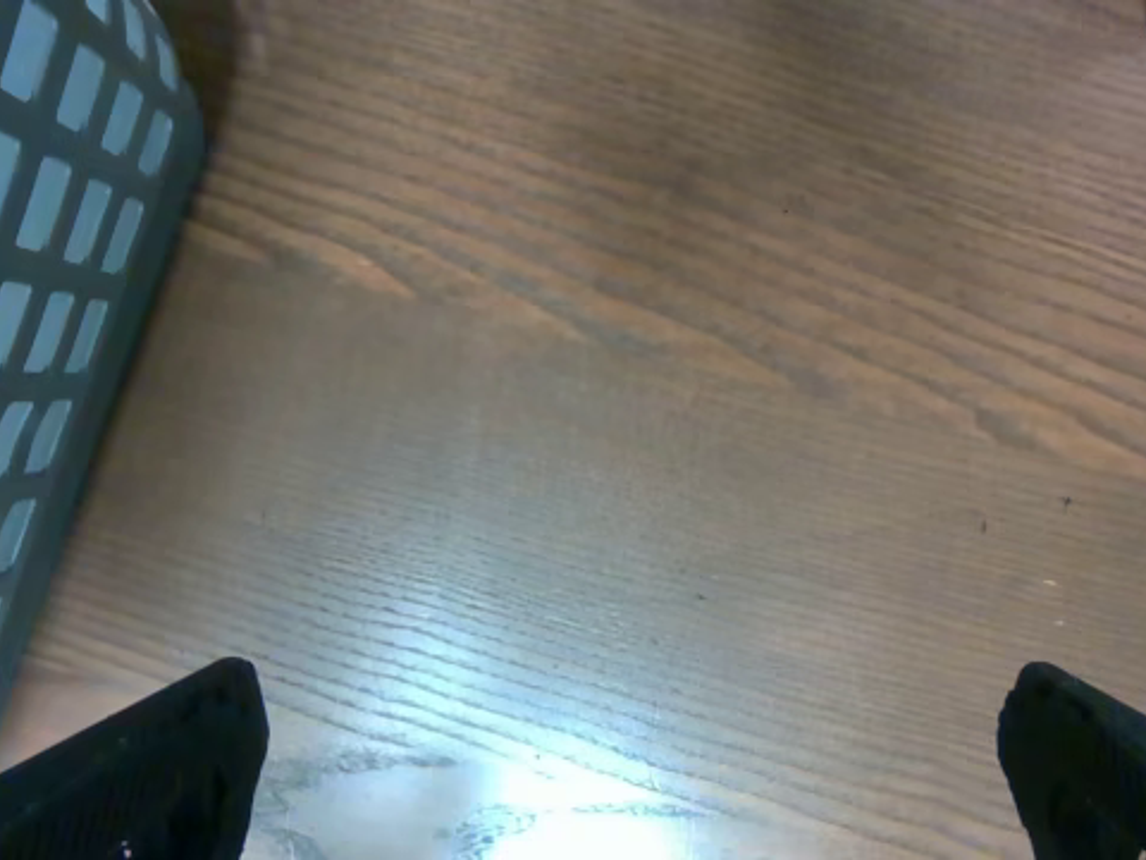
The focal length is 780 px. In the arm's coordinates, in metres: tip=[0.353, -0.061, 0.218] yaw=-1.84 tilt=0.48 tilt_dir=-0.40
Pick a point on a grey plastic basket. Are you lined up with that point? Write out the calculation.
Grey plastic basket: at (32, 134)
Spot straight below the gripper: (587, 521)
Offset right in the picture ~ -0.151 m
Offset up in the picture ~ 0.112 m
Picture right, in the arm's axes = (cos(yaw), sin(yaw)) = (cos(-1.84), sin(-1.84)) = (-0.266, -0.964)
Picture up, in the arm's axes = (-sin(yaw), cos(yaw)) = (0.964, -0.266)
Move = offset right * picture right + offset up * picture up = -0.151 * (-0.266, -0.964) + 0.112 * (0.964, -0.266) = (0.148, 0.116) m
Goal = tip + move = (0.353, -0.061) + (0.148, 0.116) = (0.501, 0.055) m
Length of the move = sqrt(0.148**2 + 0.116**2) = 0.188 m
Lined up (within 0.02 m)? 0.188 >= 0.02, so no
